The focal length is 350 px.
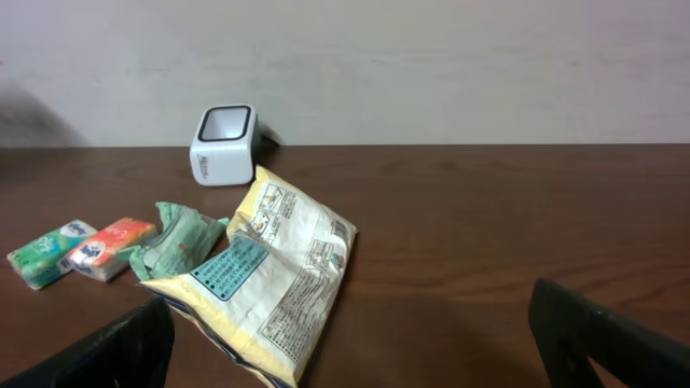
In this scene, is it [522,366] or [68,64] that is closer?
[522,366]

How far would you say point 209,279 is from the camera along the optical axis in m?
0.223

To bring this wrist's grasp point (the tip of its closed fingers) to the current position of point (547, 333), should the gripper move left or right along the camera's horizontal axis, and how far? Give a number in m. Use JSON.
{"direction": "right", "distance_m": 0.051}

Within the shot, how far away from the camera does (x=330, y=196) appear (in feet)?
1.539

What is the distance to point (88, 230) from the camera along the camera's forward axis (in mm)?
386

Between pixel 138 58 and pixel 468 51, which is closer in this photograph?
pixel 468 51

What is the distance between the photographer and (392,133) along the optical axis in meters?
0.591

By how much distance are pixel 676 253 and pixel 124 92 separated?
2.624ft

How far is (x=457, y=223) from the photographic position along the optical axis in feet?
1.320

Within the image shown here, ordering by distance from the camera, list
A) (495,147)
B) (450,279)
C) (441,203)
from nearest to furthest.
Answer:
(450,279), (441,203), (495,147)

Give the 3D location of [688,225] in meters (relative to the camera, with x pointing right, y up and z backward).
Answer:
(0.374, -0.036, -0.375)

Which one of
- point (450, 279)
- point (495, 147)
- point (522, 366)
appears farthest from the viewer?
point (495, 147)

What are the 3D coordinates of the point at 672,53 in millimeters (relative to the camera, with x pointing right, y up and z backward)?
(453, 191, -477)

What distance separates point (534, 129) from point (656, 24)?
0.624 ft

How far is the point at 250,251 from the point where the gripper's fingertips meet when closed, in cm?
17.6

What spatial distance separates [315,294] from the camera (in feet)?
0.900

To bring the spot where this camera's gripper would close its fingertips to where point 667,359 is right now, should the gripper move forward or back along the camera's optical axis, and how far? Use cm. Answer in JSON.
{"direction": "back", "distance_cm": 3.8}

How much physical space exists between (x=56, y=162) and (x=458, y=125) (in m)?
0.712

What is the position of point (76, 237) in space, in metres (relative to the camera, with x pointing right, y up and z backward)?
(-0.285, -0.048, -0.372)

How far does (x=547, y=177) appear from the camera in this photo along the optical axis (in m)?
0.481

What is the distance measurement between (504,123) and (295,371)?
495 mm

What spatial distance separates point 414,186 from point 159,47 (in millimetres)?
463

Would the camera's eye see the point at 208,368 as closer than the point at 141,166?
Yes

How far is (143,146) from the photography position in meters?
0.674

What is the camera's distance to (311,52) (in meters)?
0.534

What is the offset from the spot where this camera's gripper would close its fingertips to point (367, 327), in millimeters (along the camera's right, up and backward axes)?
(21, -76, -194)

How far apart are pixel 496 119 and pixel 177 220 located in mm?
483
